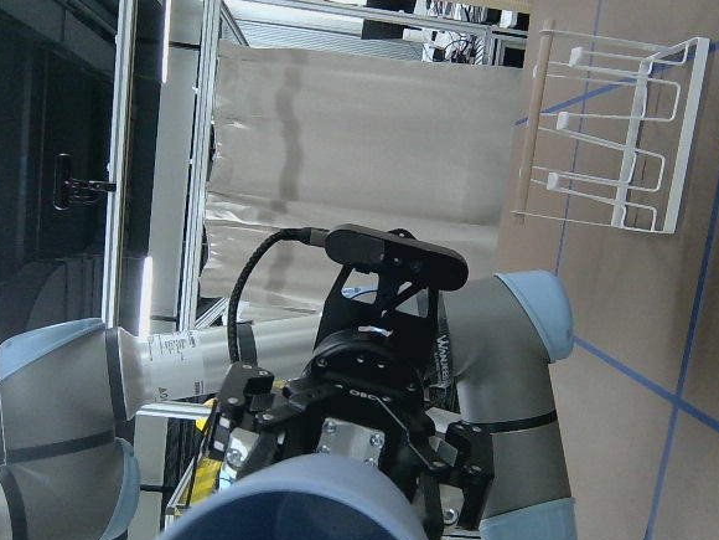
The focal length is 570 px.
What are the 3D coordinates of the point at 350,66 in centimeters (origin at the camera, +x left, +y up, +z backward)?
(3.0, 67.2, -189.9)

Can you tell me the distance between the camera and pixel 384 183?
1930 millimetres

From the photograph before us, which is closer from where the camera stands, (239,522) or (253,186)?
(239,522)

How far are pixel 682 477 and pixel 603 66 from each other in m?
0.641

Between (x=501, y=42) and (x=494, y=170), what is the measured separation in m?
0.433

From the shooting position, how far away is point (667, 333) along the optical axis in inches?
26.51

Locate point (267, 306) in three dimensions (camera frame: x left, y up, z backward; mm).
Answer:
(324, -126, -2015)

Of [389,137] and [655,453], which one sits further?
[389,137]

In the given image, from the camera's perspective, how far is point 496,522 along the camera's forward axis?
1.354 ft

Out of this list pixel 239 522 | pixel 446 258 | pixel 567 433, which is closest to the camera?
pixel 239 522

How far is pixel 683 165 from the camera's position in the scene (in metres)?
0.668

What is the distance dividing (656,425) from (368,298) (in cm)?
49.3

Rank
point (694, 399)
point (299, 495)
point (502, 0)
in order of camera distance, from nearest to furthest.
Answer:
point (299, 495) < point (694, 399) < point (502, 0)

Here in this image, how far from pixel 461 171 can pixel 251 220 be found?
72.9 centimetres

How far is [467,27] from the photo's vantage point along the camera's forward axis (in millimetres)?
1934

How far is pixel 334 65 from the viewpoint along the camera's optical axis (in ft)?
6.225

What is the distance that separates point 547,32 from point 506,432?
0.502 metres

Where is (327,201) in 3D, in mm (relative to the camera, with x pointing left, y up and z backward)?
(106, 229, -1928)

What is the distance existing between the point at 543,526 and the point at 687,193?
1.486ft

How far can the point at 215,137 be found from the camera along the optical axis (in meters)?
1.902

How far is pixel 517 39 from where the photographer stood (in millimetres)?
1927

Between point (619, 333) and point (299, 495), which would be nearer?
point (299, 495)

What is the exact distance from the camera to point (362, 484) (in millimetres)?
147
